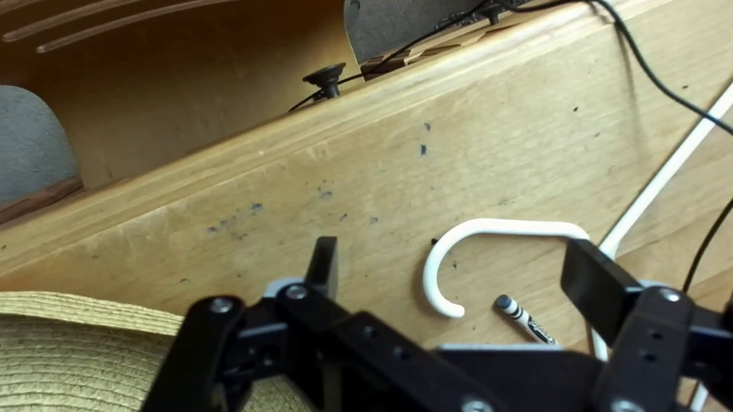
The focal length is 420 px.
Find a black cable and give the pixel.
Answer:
(643, 65)

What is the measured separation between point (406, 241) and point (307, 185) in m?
0.06

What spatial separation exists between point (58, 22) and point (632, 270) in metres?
0.45

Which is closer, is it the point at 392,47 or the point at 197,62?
the point at 197,62

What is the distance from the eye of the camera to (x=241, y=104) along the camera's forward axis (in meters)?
0.52

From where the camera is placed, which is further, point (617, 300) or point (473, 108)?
point (473, 108)

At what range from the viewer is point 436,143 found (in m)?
0.21

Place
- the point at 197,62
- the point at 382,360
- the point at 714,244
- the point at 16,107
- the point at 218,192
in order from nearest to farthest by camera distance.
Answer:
1. the point at 382,360
2. the point at 218,192
3. the point at 714,244
4. the point at 197,62
5. the point at 16,107

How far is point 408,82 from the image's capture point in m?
0.21

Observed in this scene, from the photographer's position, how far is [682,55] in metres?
0.23

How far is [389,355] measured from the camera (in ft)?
0.28

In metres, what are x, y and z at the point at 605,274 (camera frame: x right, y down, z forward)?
(0.073, 0.021, 0.131)

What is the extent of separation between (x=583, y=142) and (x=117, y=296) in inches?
9.80

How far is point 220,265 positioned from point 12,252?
0.09 metres

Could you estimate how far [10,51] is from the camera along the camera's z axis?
34.8 cm

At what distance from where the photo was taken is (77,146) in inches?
19.58

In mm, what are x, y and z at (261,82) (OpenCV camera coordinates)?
(-131, -153, 513)

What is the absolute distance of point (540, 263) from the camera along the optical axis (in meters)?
0.25
